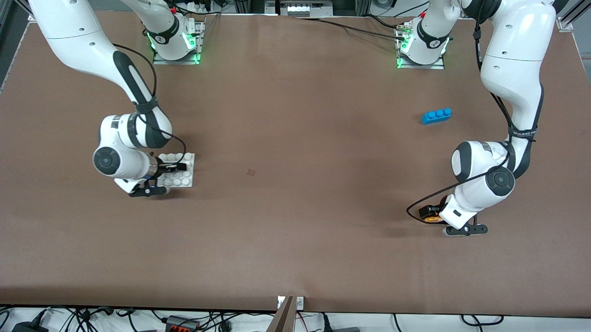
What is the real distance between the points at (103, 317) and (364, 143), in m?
1.060
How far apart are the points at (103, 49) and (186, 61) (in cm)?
63.0
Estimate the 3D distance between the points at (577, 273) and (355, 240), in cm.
73.3
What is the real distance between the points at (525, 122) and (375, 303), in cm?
66.6
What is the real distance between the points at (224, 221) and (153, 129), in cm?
40.9
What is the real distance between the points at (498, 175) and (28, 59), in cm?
176.7
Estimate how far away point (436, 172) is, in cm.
110.8
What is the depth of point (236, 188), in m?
1.088
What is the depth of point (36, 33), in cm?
131.4
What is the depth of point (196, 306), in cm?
96.7
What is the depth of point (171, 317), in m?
0.953
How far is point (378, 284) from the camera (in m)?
0.986
